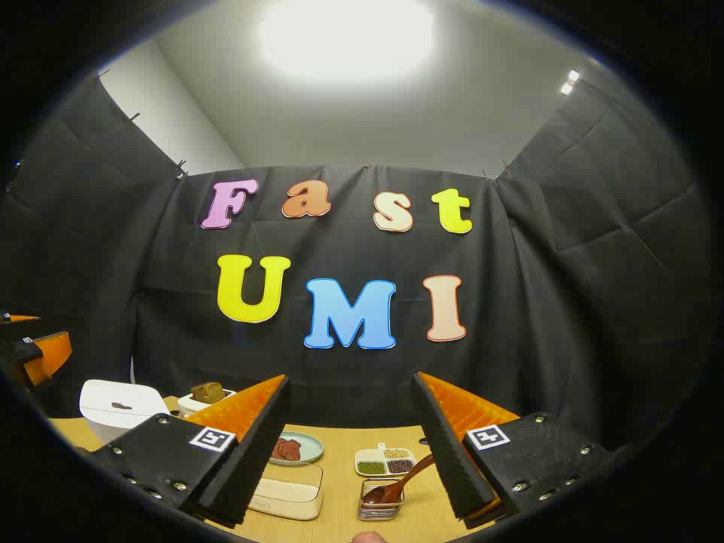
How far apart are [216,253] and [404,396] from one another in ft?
3.517

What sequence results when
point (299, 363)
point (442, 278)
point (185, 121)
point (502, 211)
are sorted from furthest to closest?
point (185, 121) > point (502, 211) > point (442, 278) > point (299, 363)

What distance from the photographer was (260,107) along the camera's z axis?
176.5 centimetres

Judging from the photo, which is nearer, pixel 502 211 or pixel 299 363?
pixel 299 363

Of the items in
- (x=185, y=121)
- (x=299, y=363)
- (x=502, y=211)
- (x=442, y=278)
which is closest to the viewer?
(x=299, y=363)

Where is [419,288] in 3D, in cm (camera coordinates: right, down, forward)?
(24.1, 8.0, 98.9)

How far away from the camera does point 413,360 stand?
2.873 ft

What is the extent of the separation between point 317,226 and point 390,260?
0.368 metres

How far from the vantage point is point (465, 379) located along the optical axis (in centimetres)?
84.3

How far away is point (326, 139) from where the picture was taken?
7.341 ft

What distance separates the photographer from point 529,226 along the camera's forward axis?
95.2 cm

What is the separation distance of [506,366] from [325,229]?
3.387ft

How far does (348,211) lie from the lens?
3.625 feet

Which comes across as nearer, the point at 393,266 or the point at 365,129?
the point at 393,266

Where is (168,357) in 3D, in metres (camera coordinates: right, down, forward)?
(-0.888, 0.450, 0.783)

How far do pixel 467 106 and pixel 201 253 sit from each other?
95.63 inches

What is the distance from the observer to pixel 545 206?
84.3 centimetres

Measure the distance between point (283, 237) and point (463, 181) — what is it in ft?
3.558

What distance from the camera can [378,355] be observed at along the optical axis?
0.879 meters

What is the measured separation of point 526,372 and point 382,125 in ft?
8.135

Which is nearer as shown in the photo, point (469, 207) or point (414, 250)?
point (414, 250)

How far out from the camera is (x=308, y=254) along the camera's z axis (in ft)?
3.315

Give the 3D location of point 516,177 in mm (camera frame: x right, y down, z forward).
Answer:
(884, -607, 1080)
